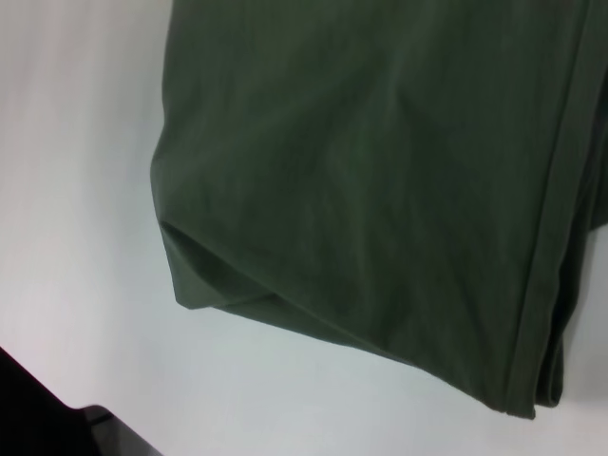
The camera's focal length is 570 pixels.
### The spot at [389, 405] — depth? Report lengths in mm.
Approx. 293 mm

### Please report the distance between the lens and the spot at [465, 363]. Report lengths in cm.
Approx. 24.9 cm

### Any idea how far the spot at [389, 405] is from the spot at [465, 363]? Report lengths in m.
Approx. 0.060 m

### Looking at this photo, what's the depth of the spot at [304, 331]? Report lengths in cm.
Approx. 31.7 cm

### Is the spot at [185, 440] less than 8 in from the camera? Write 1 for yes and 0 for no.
0

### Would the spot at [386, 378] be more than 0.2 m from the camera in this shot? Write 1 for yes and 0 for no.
1

